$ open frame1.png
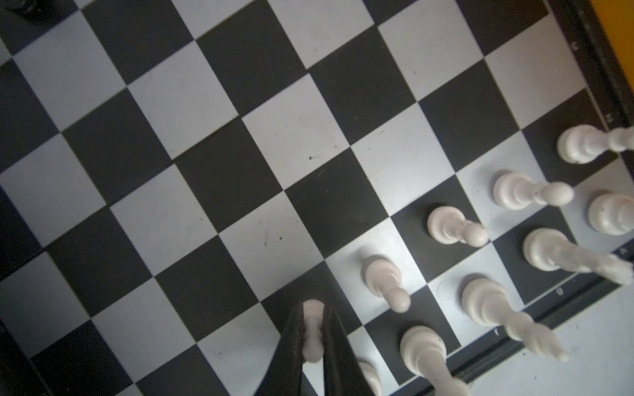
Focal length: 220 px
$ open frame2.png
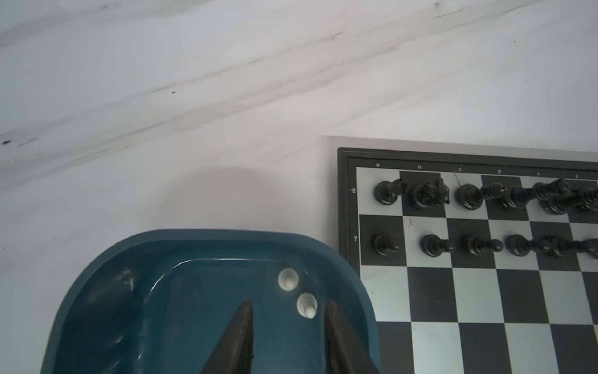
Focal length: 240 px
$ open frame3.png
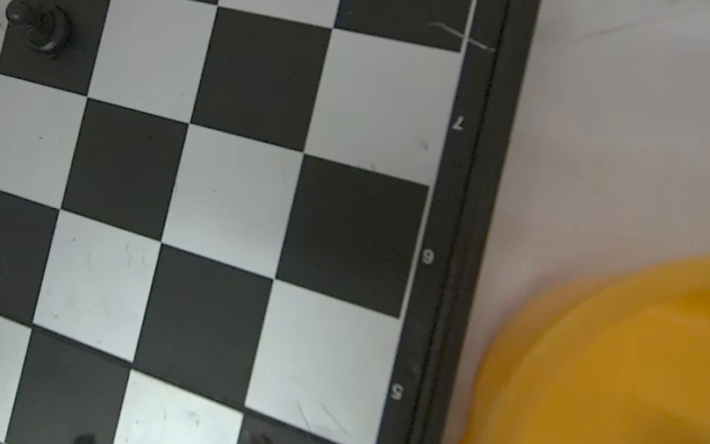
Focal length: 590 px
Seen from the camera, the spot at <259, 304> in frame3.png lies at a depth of eighteen centimetres.
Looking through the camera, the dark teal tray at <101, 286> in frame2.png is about thirteen centimetres away.
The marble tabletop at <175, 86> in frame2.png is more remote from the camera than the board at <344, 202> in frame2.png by three centimetres.
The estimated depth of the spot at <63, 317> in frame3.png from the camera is eighteen centimetres.
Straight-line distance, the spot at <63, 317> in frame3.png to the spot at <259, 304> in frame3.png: six centimetres.
